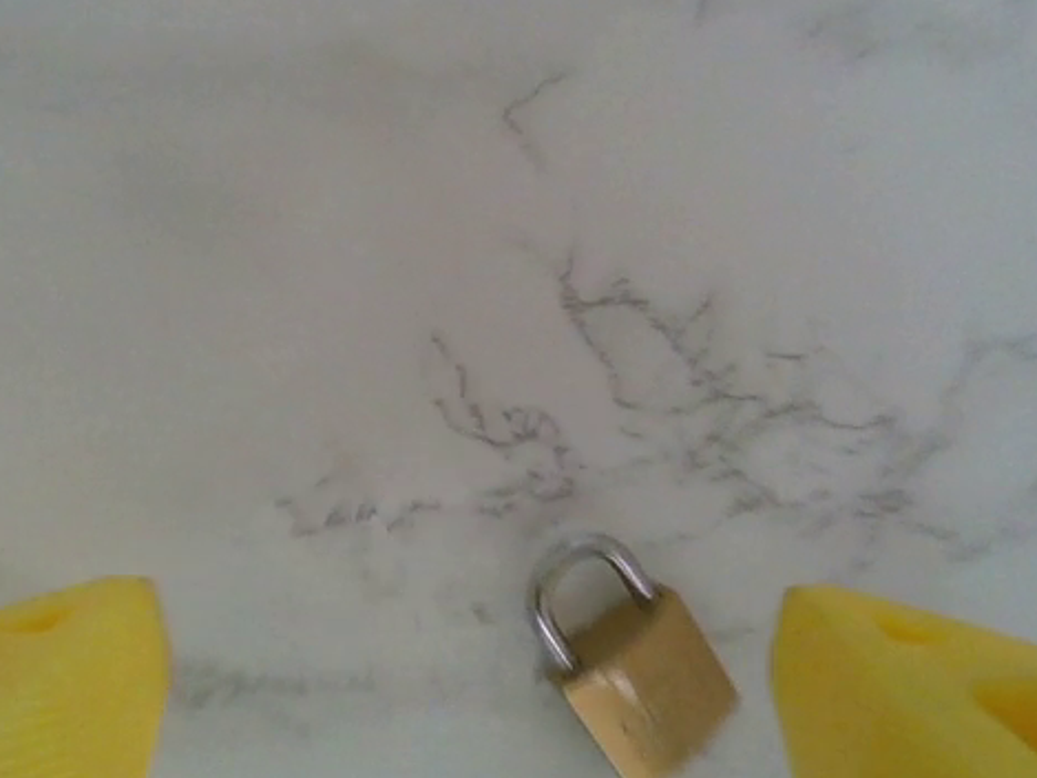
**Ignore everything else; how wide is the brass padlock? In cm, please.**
2.4

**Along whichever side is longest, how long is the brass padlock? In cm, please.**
4.0

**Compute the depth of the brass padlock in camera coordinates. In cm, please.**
13.5

